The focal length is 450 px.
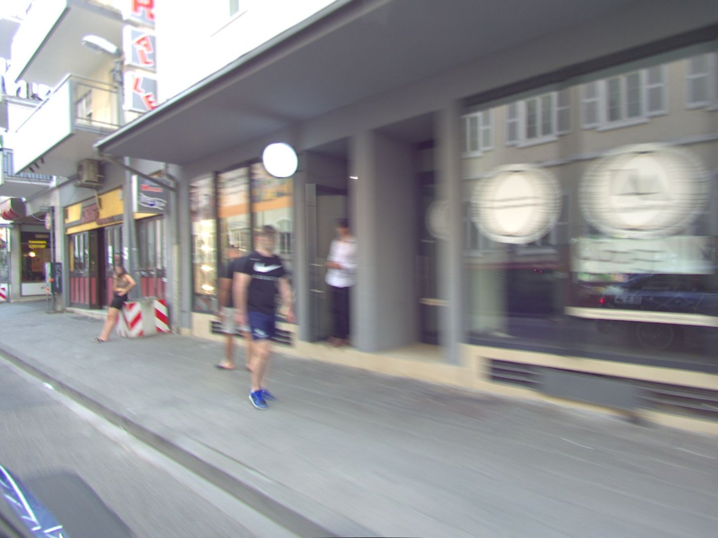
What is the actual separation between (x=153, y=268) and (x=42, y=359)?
338 centimetres

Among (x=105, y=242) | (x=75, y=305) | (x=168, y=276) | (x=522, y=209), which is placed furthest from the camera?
(x=75, y=305)

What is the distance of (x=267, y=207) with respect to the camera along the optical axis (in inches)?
293

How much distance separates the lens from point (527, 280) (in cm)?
447

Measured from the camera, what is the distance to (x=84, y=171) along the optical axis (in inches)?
505

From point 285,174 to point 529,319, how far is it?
404cm

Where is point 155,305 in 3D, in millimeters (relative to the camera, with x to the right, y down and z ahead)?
(-4404, 780, 9870)

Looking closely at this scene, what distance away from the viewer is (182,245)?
951 centimetres

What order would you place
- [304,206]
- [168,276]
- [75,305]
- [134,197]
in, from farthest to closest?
[75,305] > [134,197] > [168,276] > [304,206]

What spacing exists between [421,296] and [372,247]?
115 cm

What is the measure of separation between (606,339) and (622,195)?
1.23 metres

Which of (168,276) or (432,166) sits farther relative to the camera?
(168,276)

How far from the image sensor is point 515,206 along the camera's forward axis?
454 centimetres

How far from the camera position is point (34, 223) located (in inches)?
903

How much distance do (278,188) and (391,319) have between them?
2830 millimetres

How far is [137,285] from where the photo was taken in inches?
391

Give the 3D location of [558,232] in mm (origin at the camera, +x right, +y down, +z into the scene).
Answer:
(1913, -333, 4220)

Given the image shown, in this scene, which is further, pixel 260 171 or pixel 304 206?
pixel 260 171

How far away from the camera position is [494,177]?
465 centimetres

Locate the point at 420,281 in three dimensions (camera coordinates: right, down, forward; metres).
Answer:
(0.92, 0.18, 6.56)

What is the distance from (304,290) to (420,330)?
1.83m

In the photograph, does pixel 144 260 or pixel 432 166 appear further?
pixel 144 260

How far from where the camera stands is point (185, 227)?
9.42 meters
